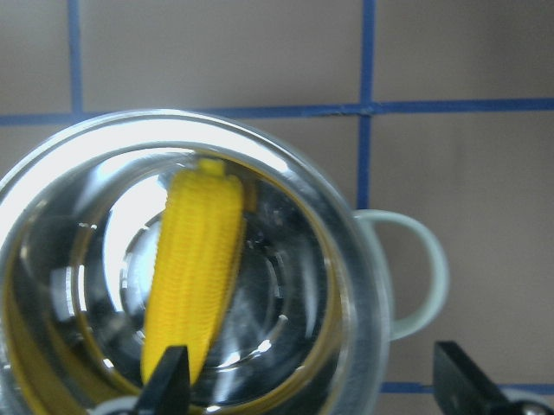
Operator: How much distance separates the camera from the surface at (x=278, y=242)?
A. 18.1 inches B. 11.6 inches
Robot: B
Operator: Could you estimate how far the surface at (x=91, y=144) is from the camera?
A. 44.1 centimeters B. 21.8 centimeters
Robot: B
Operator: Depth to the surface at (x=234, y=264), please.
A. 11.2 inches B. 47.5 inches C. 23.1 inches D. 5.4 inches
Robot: A
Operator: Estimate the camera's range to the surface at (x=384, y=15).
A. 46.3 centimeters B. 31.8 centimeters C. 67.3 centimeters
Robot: B
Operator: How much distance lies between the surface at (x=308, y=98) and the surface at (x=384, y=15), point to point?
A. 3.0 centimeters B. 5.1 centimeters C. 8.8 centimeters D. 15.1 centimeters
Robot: C
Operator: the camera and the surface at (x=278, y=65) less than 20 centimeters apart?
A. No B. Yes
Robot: A
